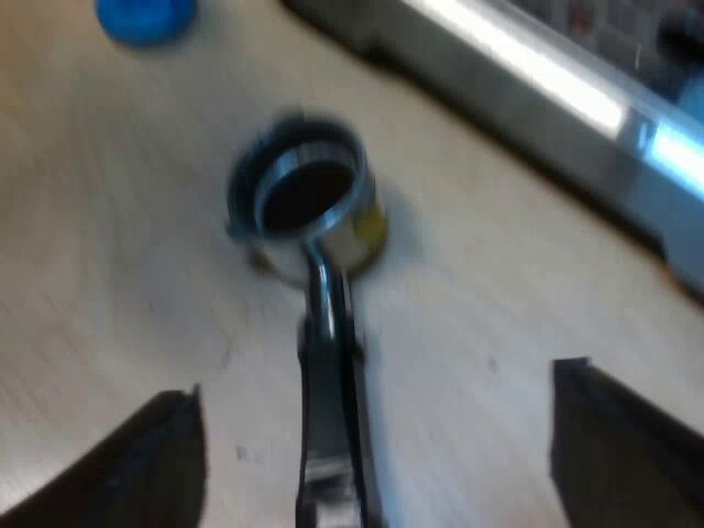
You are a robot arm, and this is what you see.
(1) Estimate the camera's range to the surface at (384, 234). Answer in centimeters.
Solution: 29.8
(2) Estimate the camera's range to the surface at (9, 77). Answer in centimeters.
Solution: 34.2
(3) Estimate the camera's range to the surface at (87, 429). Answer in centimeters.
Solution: 26.5
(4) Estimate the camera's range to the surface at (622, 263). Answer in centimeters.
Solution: 29.0
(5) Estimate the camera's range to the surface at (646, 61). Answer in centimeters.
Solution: 26.2
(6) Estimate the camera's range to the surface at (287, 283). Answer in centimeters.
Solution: 29.0
